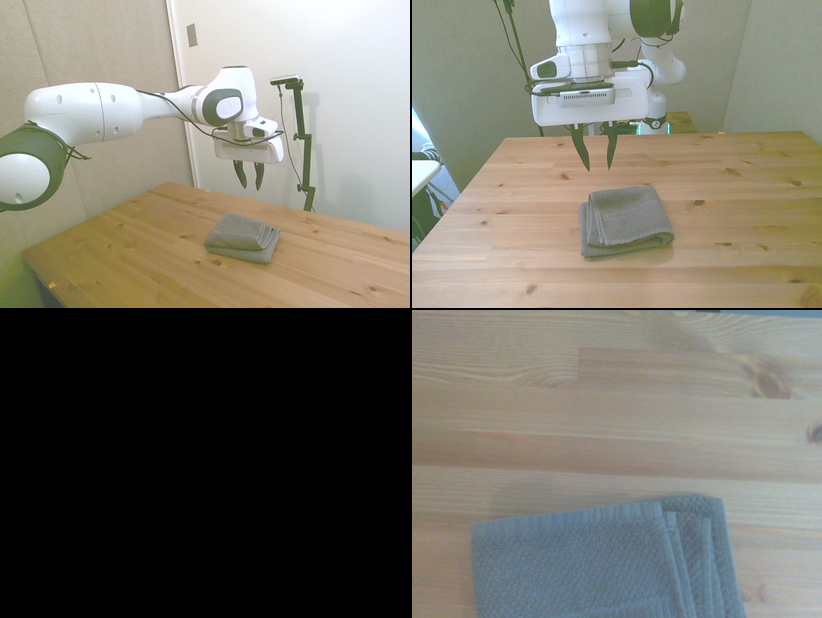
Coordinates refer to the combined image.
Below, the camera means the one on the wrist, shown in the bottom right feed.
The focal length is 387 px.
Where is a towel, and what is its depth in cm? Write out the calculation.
Position in the image: (598, 566)
Edges: (472, 556), (731, 556)
Apparent size = 731 - 472 = 259 px
True size ≈ 21.9 cm
Depth = focal length × true size / apparent size = 387 × 21.9 / 259 = 32.7 cm
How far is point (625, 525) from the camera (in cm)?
33.0
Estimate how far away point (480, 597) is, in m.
0.323
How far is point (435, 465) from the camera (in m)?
0.355
